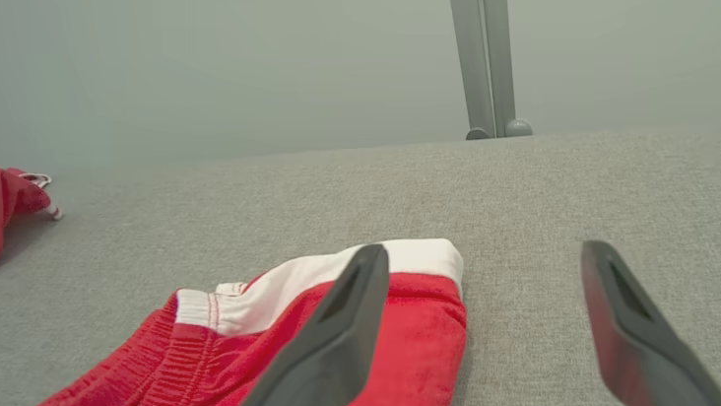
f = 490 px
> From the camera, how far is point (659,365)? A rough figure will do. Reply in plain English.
Its depth is about 7 cm.
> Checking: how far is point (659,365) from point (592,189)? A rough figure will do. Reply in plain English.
Somewhere around 26 cm.
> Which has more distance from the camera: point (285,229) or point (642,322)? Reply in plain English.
It's point (285,229).
